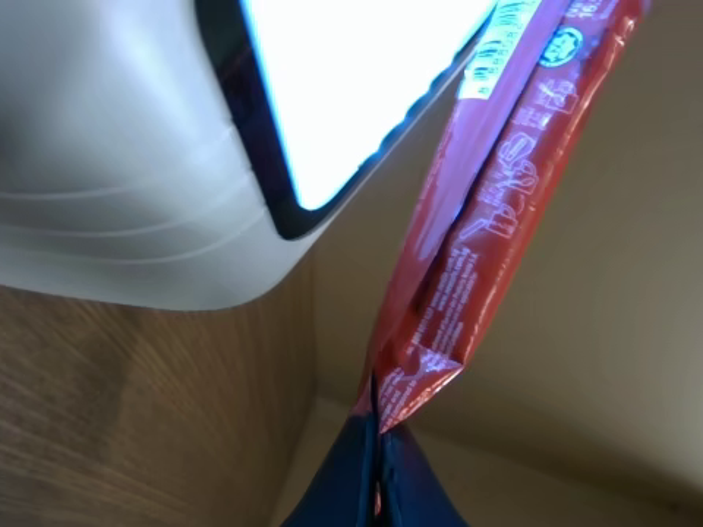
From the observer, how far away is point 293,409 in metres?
0.651

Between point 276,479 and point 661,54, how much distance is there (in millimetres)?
669

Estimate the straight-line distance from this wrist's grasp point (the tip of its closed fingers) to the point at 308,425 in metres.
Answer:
0.770

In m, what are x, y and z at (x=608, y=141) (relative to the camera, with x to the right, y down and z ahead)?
(0.135, -0.064, 0.240)

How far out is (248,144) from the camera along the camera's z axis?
6.1cm

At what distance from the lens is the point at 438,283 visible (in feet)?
0.295

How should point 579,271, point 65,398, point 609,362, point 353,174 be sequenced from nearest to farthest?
point 353,174 < point 65,398 < point 579,271 < point 609,362

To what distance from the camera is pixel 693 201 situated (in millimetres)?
251

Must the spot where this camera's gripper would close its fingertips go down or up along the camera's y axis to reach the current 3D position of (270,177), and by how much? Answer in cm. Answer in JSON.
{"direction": "up", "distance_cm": 4.7}

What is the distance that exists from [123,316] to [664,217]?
0.935 ft

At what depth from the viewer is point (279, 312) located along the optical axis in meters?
0.400

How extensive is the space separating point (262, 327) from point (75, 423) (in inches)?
8.11

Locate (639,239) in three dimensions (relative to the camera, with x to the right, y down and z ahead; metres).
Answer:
(0.182, -0.015, 0.289)

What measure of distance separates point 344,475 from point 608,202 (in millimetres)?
265

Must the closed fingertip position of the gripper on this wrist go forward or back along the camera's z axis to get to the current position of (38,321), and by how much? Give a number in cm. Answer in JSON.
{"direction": "forward", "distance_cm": 3.6}

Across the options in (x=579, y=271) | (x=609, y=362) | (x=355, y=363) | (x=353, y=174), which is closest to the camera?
(x=353, y=174)

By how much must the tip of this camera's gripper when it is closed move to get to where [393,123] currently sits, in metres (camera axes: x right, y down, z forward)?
(0.004, -0.064, 0.004)

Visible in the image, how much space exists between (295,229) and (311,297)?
0.450 metres

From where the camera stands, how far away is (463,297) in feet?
0.293

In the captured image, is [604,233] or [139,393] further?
[604,233]

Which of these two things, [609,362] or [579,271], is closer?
[579,271]

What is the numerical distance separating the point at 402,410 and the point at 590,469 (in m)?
0.753

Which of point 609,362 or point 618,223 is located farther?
point 609,362

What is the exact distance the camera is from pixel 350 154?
90 mm

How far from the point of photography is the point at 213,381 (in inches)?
11.37

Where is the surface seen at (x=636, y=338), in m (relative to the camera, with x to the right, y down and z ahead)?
(0.238, 0.063, 0.382)

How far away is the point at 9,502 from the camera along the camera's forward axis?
142 mm
